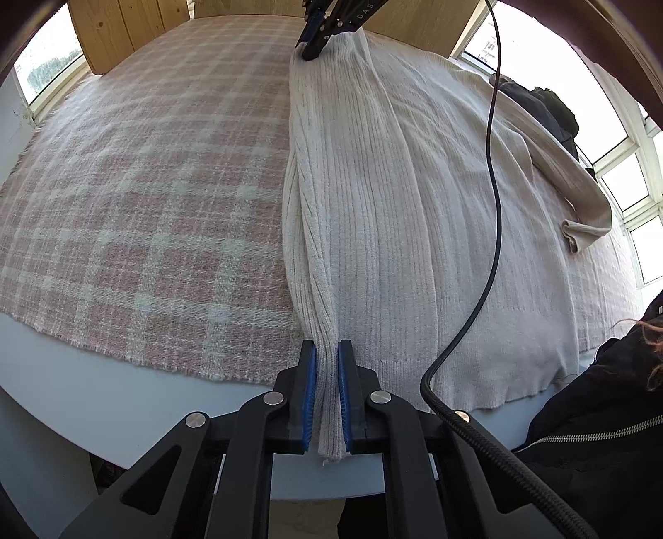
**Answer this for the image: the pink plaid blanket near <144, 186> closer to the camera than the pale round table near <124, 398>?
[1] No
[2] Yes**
1

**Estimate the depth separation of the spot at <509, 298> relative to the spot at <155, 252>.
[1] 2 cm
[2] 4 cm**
2

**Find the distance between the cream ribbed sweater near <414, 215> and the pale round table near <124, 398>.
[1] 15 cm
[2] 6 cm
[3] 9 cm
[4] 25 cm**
4

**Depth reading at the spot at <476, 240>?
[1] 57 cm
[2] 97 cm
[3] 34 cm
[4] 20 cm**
4

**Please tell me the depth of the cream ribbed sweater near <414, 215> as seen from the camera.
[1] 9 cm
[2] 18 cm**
2

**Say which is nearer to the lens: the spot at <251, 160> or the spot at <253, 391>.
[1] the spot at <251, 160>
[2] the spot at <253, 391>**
2

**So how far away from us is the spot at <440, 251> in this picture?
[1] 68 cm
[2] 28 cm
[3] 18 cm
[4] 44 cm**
3

